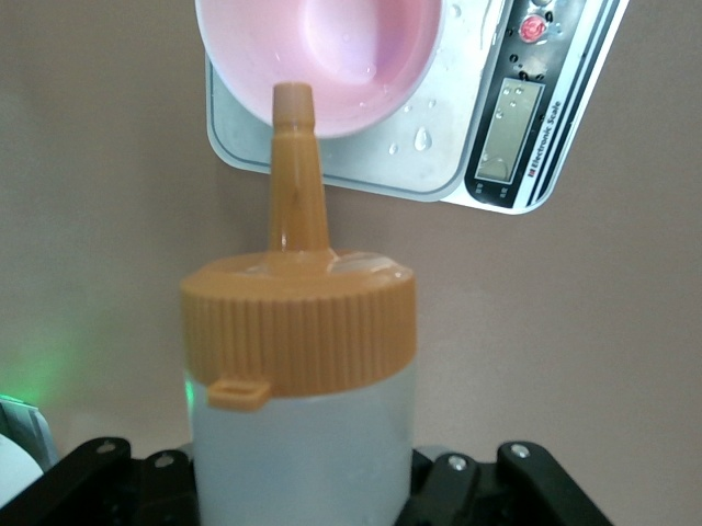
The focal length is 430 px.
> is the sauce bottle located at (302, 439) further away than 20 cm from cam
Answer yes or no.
No
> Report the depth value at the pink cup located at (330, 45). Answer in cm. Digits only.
20.2
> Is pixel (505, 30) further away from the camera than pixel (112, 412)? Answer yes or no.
No
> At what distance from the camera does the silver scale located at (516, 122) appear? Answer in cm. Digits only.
22.6
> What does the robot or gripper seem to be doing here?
It seems to be holding a squeeze bottle near a pink bowl on a scale, perhaps to dispense something into it.
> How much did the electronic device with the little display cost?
I can't tell its price from the photo.
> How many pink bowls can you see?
Just one
